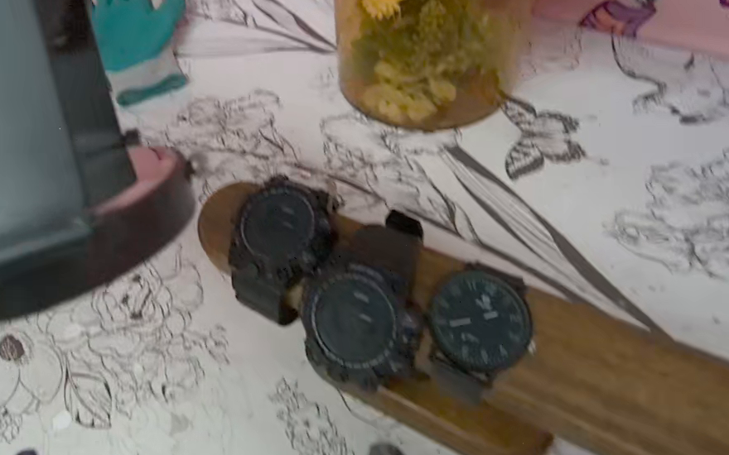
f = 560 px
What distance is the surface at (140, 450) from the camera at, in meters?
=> 0.303 meters
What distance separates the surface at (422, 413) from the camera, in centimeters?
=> 30.9 centimeters
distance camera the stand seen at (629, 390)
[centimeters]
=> 25.9 centimeters
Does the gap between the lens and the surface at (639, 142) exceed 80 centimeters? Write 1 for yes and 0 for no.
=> 0
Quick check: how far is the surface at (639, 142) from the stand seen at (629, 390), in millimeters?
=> 264 millimeters
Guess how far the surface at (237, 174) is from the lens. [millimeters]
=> 439 millimeters
